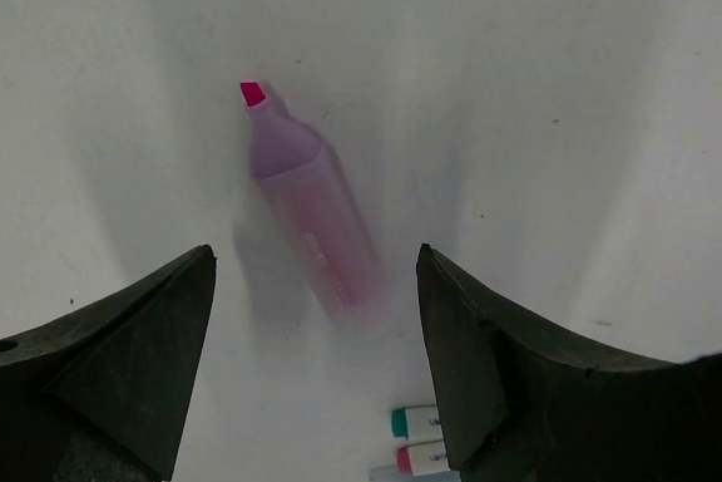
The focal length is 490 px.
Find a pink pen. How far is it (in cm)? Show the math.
Position in the image: (306, 212)
Endpoints: (272, 213), (343, 175)
Span in the image = √((343 − 272)² + (213 − 175)²) = 81 px
Physical span ≈ 2.6 cm
Distance = focal length × physical span ÷ span in the image = 490 × 2.6 ÷ 81 = 15.7 cm
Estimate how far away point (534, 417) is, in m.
0.061
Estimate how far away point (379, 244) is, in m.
0.175
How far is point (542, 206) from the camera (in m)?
0.166
